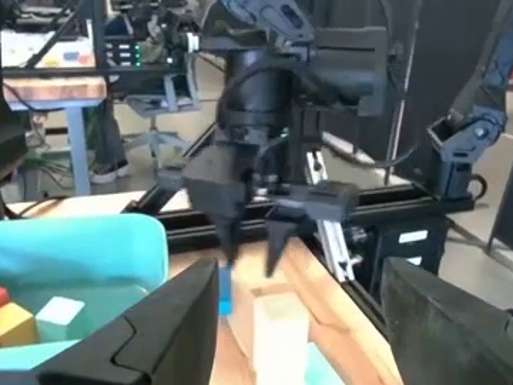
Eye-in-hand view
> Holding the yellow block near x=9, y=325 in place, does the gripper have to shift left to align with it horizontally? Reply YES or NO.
YES
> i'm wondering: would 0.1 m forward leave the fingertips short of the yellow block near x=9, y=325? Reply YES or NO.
YES
